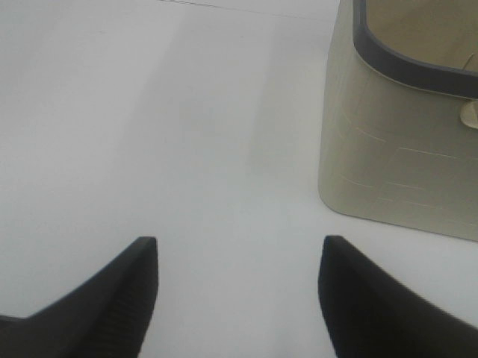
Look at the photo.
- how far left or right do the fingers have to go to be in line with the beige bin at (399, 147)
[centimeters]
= right by 13.2
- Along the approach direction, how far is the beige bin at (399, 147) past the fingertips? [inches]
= 7.2
